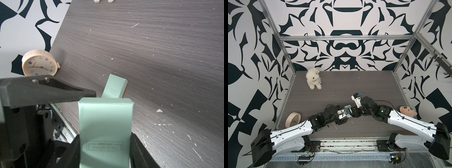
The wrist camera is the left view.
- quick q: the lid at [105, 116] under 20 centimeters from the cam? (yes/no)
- Yes.
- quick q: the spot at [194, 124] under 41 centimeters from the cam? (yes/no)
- Yes.
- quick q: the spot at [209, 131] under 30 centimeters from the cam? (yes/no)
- Yes.
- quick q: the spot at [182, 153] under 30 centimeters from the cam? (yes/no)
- Yes.
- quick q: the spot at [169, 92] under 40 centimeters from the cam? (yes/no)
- Yes.
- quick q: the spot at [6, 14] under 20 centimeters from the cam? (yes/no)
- No.
